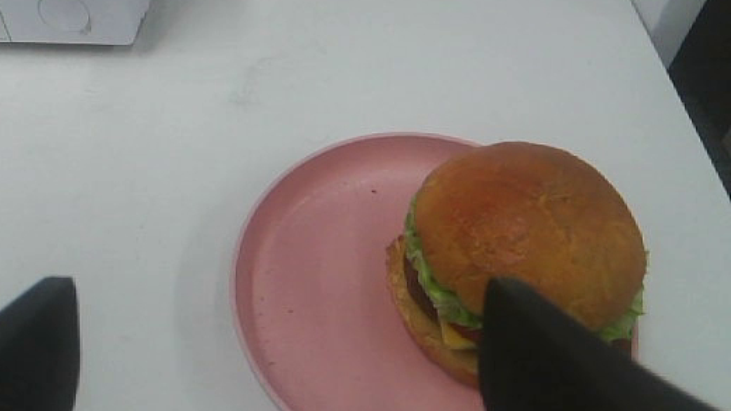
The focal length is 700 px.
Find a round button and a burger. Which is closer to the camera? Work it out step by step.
Round button: at (62, 9), depth ≈ 50.3 cm
Burger: at (524, 211), depth ≈ 31.2 cm
Comparison: 31.2 < 50.3
Closer: burger
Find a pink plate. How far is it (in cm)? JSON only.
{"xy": [330, 351], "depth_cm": 37.3}
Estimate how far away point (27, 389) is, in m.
0.096
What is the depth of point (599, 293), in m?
0.296
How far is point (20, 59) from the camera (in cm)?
53.9
